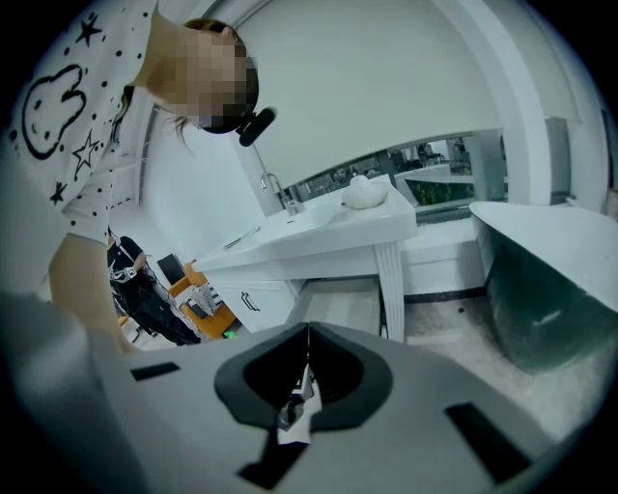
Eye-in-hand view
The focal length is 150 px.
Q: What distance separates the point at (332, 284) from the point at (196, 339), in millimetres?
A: 1319 millimeters.
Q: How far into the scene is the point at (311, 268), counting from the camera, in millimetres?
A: 380 millimeters.
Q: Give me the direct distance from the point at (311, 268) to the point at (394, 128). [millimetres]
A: 829 millimeters.
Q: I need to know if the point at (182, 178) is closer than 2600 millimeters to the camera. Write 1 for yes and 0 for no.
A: 1
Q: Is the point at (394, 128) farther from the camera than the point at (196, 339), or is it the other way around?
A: The point at (196, 339).
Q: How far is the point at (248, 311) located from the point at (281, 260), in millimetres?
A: 517 millimeters.
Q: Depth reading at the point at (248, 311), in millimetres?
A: 729 millimeters.
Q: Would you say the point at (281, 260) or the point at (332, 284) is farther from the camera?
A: The point at (332, 284).
